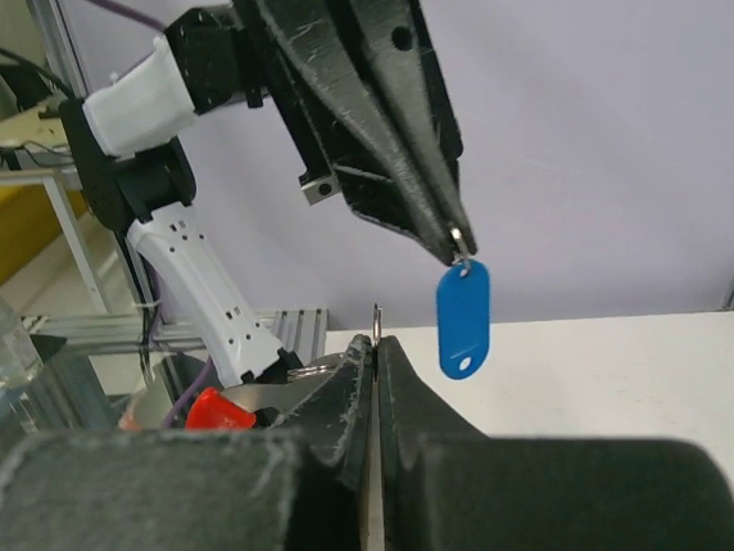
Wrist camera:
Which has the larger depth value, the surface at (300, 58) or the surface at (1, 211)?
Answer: The surface at (1, 211), by depth.
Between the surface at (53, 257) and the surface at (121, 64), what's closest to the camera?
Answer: It looks like the surface at (121, 64) is nearer.
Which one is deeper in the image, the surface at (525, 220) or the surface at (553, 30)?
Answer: It's the surface at (525, 220).
